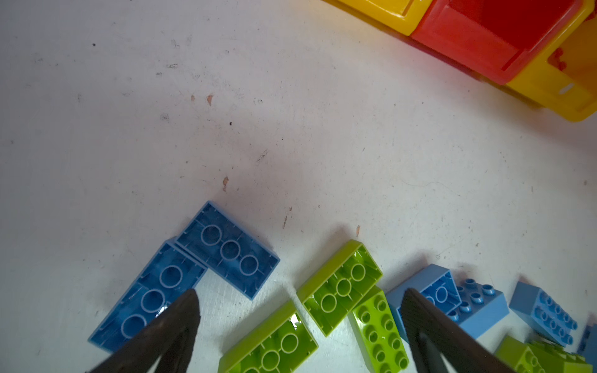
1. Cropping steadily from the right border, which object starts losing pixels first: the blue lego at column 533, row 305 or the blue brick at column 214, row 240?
the blue lego
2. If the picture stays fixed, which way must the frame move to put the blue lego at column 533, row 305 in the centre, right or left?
right
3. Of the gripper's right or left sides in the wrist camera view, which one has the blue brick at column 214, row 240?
left
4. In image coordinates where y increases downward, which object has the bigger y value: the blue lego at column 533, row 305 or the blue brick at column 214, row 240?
the blue lego
